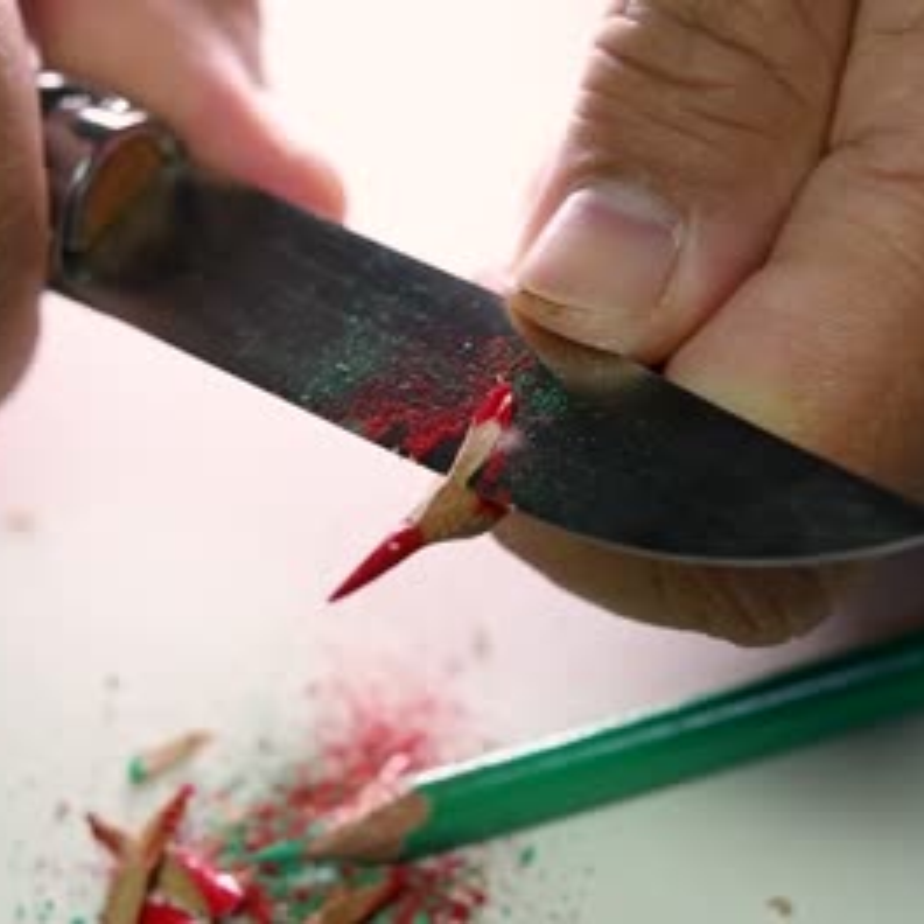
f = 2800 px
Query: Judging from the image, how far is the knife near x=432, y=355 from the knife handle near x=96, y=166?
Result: 3.8 centimeters
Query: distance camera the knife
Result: 21.4 centimeters
